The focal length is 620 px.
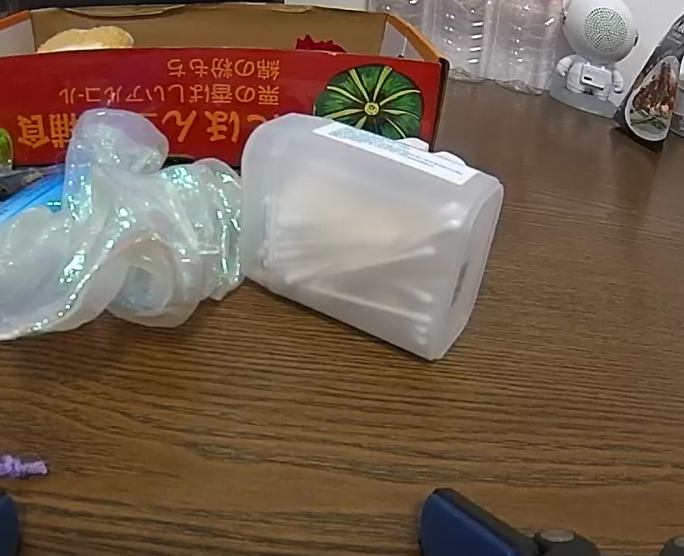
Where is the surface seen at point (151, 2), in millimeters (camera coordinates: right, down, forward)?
(-165, -261, 519)

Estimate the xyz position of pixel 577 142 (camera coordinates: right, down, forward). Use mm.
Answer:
(201, -116, 490)

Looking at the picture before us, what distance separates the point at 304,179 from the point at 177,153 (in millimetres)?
153

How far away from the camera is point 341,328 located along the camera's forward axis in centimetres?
22.4

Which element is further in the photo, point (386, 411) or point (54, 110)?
point (54, 110)

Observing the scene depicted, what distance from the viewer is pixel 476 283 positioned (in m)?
0.22

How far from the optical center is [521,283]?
271mm

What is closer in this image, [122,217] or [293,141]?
[122,217]

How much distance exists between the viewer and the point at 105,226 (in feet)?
0.58

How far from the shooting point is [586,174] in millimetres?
419

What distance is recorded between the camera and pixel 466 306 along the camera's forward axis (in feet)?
0.71

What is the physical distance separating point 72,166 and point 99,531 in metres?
0.15

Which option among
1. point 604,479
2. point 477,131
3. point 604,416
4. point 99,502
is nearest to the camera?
point 99,502

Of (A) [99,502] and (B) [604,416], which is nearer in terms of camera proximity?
(A) [99,502]

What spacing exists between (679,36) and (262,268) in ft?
1.64

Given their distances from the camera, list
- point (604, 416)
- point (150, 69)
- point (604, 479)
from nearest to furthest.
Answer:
point (604, 479), point (604, 416), point (150, 69)

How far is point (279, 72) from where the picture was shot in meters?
0.31

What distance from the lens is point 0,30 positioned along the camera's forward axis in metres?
0.42

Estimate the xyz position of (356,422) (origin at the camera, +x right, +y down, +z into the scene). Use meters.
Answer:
(0.005, 0.043, 0.185)

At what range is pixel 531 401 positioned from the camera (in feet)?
0.67

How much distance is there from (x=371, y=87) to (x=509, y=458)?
209 millimetres

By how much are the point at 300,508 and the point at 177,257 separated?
83 mm

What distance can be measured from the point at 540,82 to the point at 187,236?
1.841ft
